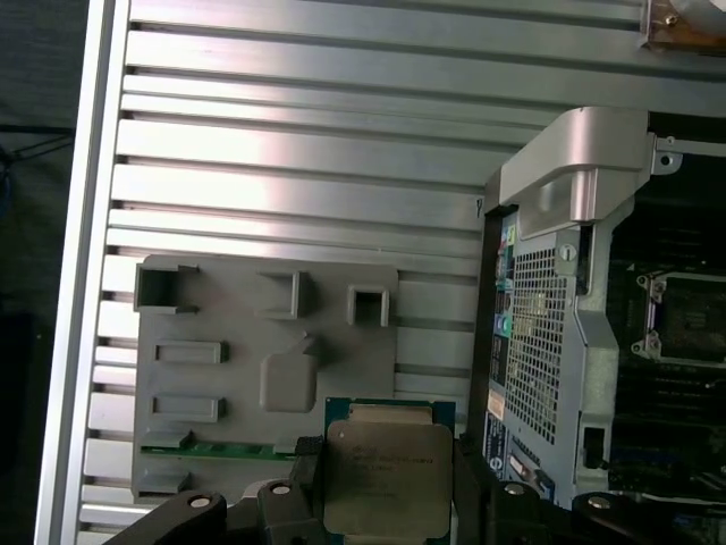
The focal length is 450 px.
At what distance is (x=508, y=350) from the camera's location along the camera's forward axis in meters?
0.330

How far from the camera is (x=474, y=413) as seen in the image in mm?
370

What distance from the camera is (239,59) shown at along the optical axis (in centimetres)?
39.6

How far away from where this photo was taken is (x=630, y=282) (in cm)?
36.8

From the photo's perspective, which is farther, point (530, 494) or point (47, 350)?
point (47, 350)

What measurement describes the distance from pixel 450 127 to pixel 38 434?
1.391 metres

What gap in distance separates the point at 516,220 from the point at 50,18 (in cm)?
156.5

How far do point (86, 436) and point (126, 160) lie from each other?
24.4 cm

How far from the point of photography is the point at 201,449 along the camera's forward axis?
14.30 inches

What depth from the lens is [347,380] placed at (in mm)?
381

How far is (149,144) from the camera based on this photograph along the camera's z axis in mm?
393

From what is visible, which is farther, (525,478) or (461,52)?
(461,52)

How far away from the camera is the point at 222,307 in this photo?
15.02 inches

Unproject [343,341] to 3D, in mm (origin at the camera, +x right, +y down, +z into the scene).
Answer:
(-15, 54, 382)

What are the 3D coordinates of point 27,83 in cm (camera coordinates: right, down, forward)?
(-96.0, -55.8, 128.4)

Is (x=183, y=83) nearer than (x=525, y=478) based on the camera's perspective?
No

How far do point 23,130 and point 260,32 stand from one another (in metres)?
0.964
